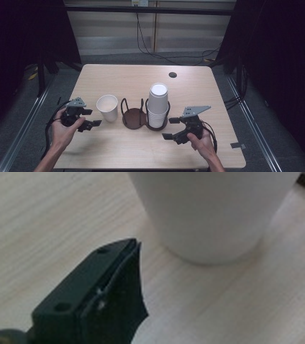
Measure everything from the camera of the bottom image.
depth from camera for pixel column 271, row 227 Answer: 20.3 cm
From where this photo was taken, how far away is pixel column 188, row 184? Answer: 11.1 cm
How far away from the viewer does pixel column 229, row 191 sit? Answer: 11.1 cm
What's the range from the camera to pixel column 261, row 249? Answer: 19.9 cm
which one closer to camera, pixel column 72, row 298 or pixel column 123, row 186? Answer: pixel column 72, row 298
What is the depth value of pixel column 79, row 188? Answer: 22.7 cm
What is the distance between pixel column 72, row 298 and pixel column 79, row 188, measured point to point? Answer: 16.0 cm
How far apart are pixel column 188, row 184 and pixel column 261, row 249 in real space, point to point? Answer: 10.2 cm
